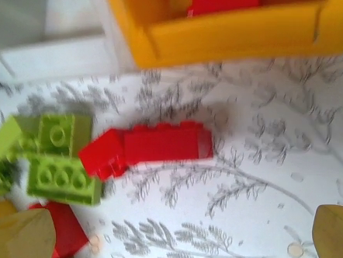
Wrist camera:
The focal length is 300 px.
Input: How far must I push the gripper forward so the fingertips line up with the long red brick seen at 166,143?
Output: 0.083 metres
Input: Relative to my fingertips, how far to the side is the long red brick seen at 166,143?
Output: 0.008 metres left
